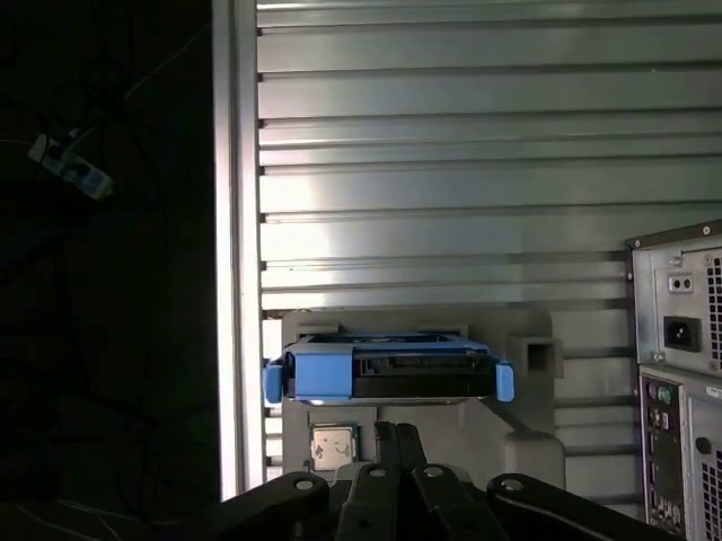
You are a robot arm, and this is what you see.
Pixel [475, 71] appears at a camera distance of 37.6 cm.
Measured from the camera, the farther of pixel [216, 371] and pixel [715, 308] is pixel [216, 371].
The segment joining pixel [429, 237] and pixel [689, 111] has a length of 24.7 cm.
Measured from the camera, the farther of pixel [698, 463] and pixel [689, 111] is pixel [689, 111].
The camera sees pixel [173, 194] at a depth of 121.8 cm.
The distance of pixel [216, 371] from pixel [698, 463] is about 109.7 cm.
